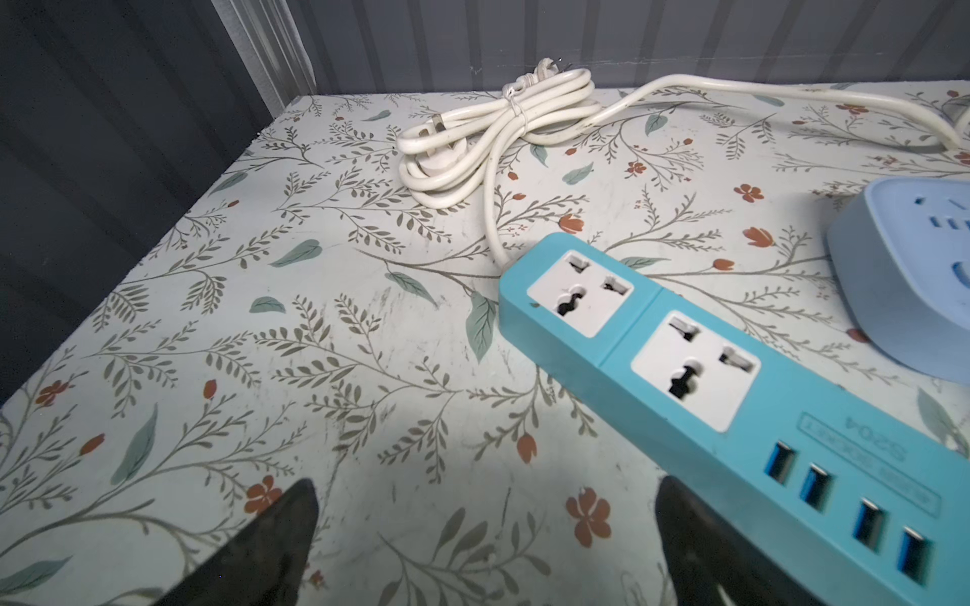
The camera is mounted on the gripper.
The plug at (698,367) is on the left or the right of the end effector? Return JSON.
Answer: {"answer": "right"}
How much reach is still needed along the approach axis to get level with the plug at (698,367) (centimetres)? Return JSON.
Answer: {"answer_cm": 3.8}
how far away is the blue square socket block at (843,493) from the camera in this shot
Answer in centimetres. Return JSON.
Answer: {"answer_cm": 9.7}
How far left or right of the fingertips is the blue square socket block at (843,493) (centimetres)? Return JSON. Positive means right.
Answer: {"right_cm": 10.3}
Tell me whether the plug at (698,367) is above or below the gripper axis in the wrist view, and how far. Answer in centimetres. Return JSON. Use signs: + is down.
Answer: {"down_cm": -1.3}
